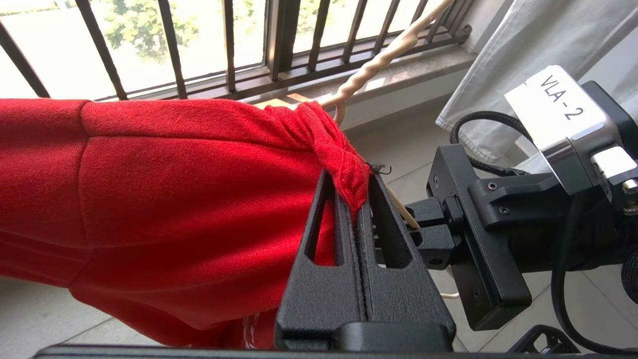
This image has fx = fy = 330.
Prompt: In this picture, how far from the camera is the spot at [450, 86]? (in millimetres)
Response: 1374

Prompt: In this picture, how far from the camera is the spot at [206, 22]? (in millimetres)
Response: 723

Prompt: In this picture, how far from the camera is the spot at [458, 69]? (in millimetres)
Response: 1254

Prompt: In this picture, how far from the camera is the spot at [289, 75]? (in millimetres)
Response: 947

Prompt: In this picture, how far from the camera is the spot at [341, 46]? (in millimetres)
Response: 1033

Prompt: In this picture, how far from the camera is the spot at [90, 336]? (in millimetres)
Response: 809

